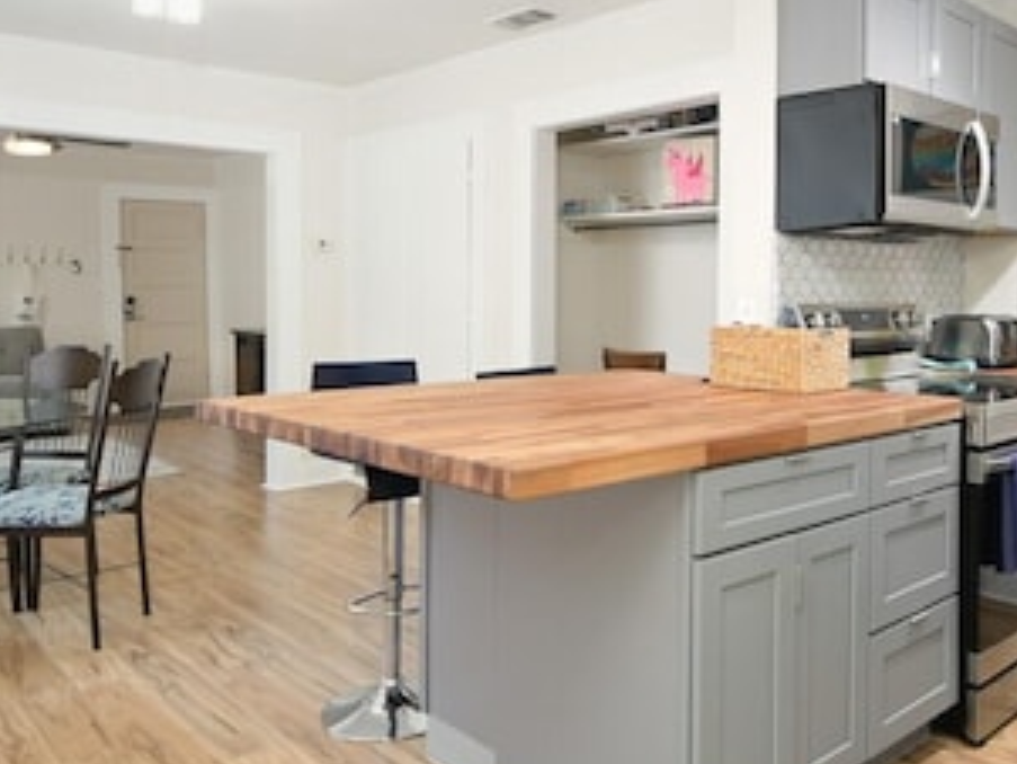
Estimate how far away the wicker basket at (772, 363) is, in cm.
268.2
